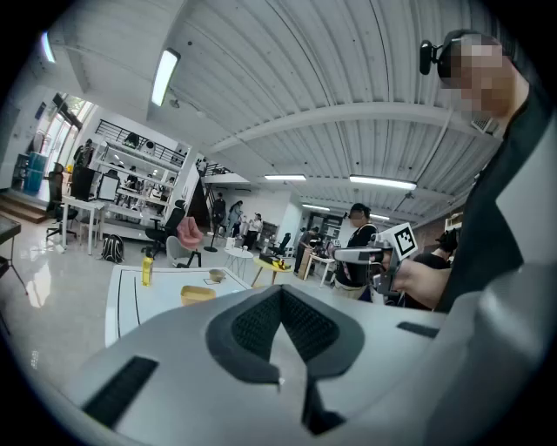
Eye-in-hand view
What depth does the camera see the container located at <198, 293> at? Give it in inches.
about 22.3 in

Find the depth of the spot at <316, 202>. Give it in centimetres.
about 514.0 cm

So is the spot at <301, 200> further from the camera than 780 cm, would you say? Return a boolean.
false

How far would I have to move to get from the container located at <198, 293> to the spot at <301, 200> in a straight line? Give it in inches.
about 203.6 in

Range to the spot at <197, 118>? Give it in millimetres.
about 2055 mm

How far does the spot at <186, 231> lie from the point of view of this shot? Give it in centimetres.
about 276.7 cm

